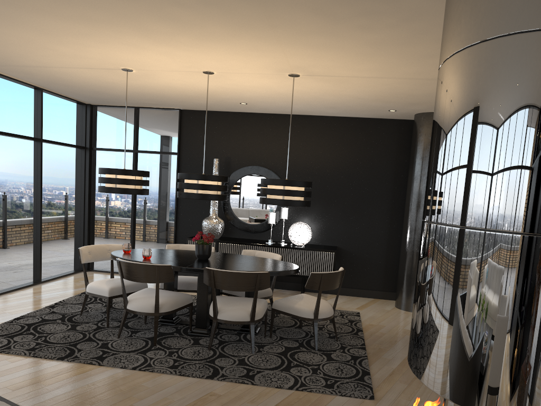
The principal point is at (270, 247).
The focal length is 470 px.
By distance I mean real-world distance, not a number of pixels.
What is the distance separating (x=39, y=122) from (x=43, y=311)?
2.76m

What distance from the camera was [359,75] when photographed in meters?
4.57

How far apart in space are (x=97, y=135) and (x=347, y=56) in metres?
5.05

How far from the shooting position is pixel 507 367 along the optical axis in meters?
1.46

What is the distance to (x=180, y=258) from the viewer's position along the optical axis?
5.04 meters

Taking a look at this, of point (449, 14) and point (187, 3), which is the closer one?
point (449, 14)

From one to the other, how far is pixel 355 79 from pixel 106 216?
15.9 ft

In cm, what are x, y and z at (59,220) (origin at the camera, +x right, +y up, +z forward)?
(-322, 41, 714)

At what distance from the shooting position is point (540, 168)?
1383 mm

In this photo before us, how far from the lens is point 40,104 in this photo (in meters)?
6.41

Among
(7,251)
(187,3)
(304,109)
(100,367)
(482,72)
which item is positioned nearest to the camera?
(482,72)

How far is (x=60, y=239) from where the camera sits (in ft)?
23.6

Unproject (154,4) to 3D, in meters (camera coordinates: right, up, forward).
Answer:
(-0.78, 1.62, 3.11)

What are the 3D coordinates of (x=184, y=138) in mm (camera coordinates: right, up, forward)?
(-1369, 1745, 7438)

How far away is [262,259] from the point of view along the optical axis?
533cm

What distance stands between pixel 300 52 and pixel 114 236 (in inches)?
197

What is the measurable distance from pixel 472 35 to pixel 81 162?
23.4 feet

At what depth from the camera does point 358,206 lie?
23.5ft

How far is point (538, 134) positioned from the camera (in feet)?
4.52

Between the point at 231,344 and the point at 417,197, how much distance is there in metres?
3.40

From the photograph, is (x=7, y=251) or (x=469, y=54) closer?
(x=469, y=54)

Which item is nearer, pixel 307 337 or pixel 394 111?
pixel 307 337

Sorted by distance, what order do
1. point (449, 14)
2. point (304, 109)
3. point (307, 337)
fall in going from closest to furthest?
point (449, 14) < point (307, 337) < point (304, 109)
